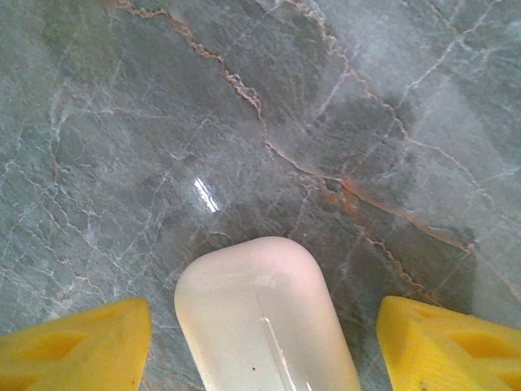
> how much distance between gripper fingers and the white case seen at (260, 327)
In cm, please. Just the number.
1.0
